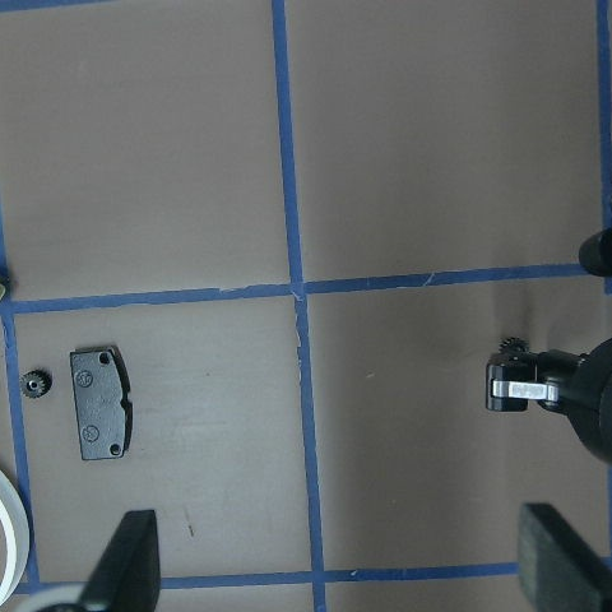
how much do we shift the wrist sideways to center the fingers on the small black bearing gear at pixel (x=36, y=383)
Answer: Left 8.5 inches.
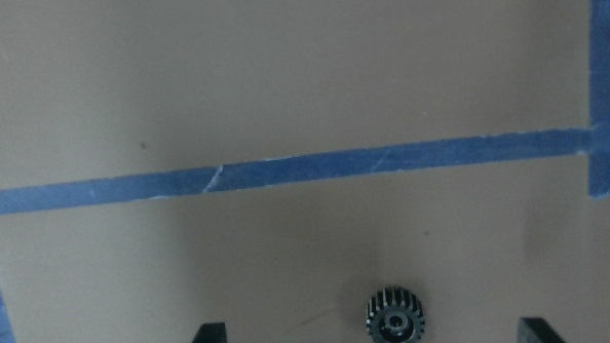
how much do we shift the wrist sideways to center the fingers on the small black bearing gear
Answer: Right 0.5 inches.
